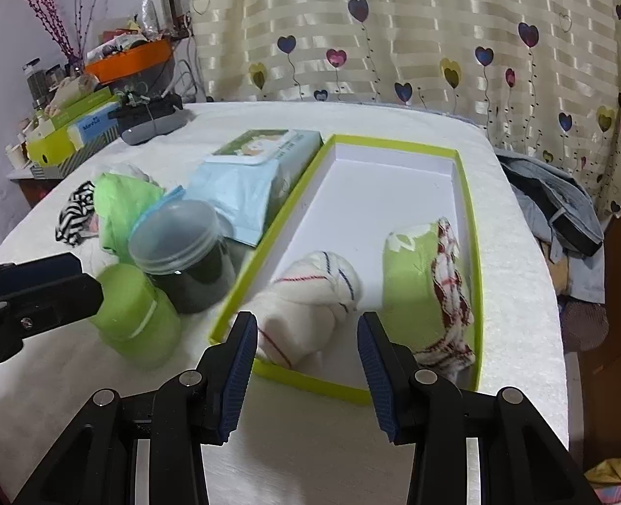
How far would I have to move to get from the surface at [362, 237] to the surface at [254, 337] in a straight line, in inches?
6.6 inches.
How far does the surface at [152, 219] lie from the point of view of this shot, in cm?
20.9 centimetres.
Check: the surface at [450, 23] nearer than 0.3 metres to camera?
No.
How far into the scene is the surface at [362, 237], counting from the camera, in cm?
25.8 centimetres.
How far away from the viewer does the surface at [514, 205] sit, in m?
0.280 metres.
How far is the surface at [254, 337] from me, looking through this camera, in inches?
4.4 inches.
